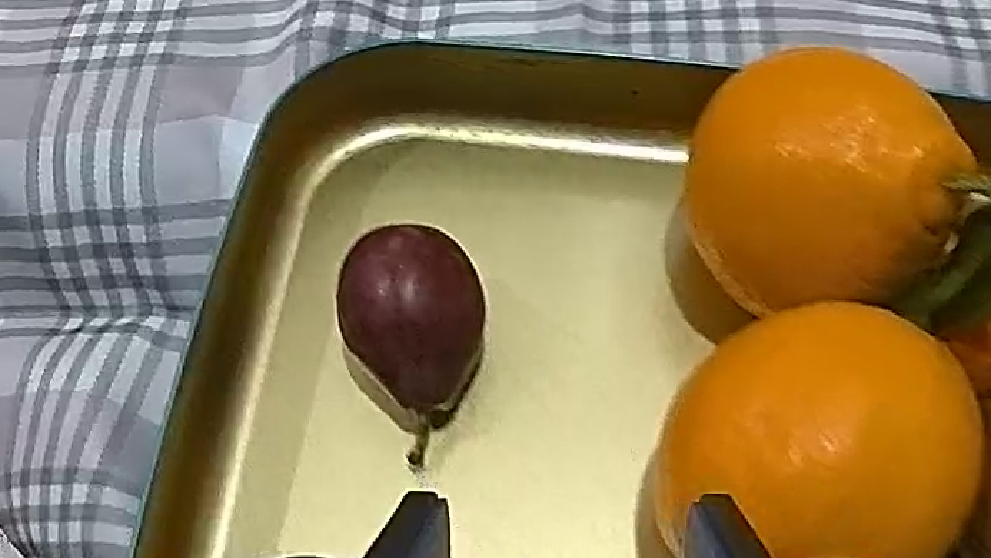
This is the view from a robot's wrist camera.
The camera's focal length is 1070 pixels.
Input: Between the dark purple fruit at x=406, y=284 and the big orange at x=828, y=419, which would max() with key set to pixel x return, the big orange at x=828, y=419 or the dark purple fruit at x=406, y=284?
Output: the big orange
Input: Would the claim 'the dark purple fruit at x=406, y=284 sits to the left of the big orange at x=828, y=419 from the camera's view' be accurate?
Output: yes
